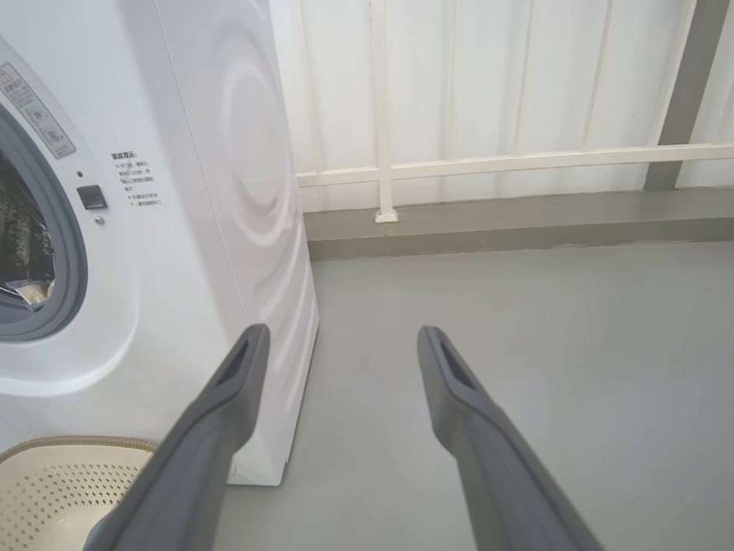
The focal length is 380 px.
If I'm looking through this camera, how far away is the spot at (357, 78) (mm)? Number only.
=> 1160
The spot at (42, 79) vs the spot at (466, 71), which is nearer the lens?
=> spot at (42, 79)
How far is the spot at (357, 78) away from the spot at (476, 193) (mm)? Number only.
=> 559
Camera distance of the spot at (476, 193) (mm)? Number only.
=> 1393
